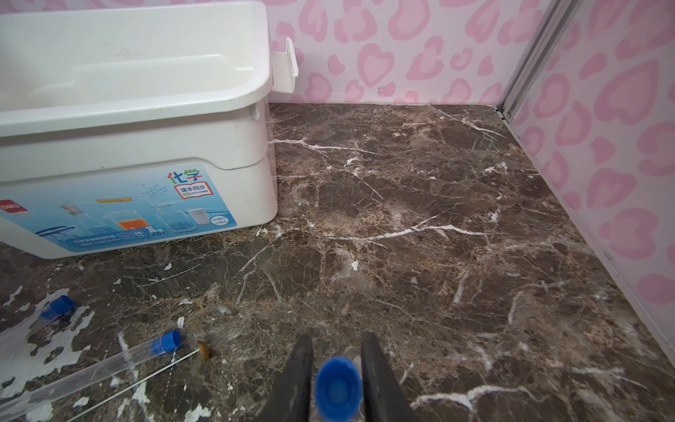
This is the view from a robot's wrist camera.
Prompt: Would the blue cap near (167, 343) have to move leftward in the picture to reach its centre?
Response: no

Prompt: If the tube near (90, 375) had to be moved to sit on the centre marker, should it go right or left?
Response: right

Prompt: If you pull the tube toward the centre of the photo, on which side of it are you, left or right?
Response: right

Prompt: From which side should air be blown at the white storage box near (137, 160) to move it away from the photo's middle, left or right?
Response: right

